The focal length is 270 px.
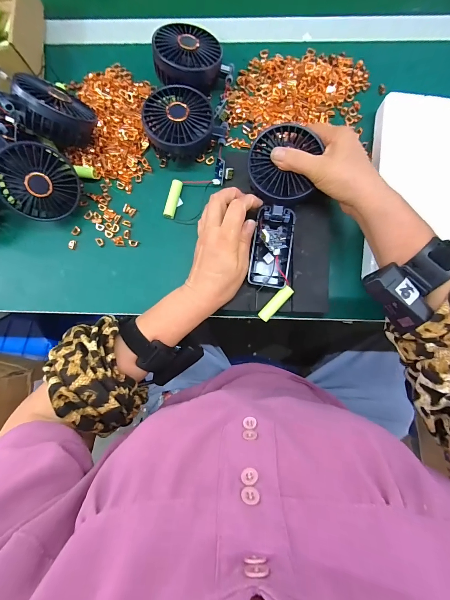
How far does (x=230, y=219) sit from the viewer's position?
29.0 centimetres

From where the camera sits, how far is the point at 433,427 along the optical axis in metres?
0.267

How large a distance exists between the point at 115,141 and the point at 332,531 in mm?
465

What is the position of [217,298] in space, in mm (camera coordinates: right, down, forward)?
(-8, -2, 302)

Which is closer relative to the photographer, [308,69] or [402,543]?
[402,543]

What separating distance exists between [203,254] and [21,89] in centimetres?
26.6

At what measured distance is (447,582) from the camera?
138 millimetres

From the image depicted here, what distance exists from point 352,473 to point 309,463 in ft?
0.094

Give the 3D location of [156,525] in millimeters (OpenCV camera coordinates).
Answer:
(-42, 140, 170)

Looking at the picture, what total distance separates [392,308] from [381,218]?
0.089 meters

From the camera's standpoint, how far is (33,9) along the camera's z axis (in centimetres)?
37.4

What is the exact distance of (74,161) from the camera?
374 millimetres

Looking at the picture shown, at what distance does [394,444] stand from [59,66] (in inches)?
24.67

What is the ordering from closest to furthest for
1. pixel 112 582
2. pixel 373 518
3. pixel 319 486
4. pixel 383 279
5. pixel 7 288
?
pixel 112 582, pixel 373 518, pixel 319 486, pixel 383 279, pixel 7 288

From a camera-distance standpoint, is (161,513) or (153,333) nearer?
(161,513)

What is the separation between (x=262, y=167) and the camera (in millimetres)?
308

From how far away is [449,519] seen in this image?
15.9cm

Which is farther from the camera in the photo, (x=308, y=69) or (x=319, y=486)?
(x=308, y=69)

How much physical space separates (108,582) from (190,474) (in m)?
0.071

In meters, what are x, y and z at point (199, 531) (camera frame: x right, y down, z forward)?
(-0.016, 0.143, 0.169)

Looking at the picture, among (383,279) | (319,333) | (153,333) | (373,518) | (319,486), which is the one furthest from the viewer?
(319,333)

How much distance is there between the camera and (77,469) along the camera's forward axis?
0.731 ft

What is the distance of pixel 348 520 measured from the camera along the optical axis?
170 millimetres
